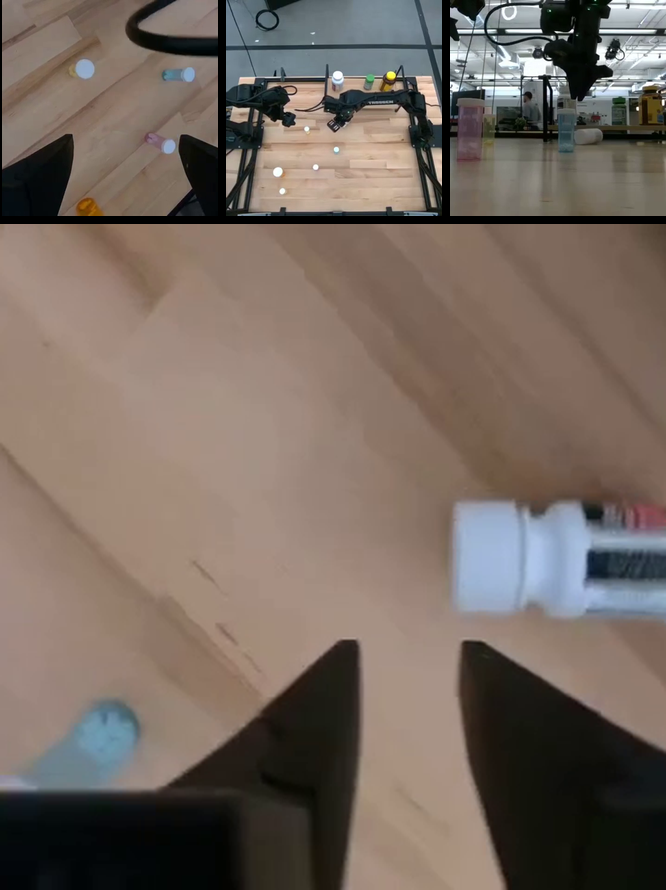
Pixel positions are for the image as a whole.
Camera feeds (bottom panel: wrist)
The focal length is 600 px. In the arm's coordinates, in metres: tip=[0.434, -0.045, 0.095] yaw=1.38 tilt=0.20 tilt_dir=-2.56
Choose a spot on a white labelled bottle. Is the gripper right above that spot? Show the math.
White labelled bottle: at (583, 560)
Going straight down, the gripper lands at: (429, 557)
Offset right in the image ≈ 0.042 m
Offset up in the image ≈ 0.006 m
Image right, in the arm's axes = (cos(yaw), sin(yaw)) = (cos(1.38), sin(1.38)) = (0.190, 0.982)
Image up, in the arm's axes = (-sin(yaw), cos(yaw)) = (-0.982, 0.190)
Move = offset right · image right + offset up · image up = 0.042 · (0.190, 0.982) + 0.006 · (-0.982, 0.190) = (0.002, 0.042) m
Goal = tip + move = (0.434, -0.045) + (0.002, 0.042) = (0.436, -0.003) m
Distance to move = √(0.002² + 0.042²) = 0.042 m
Lined up (within 0.02 m)? 0.042 ≥ 0.02, so no
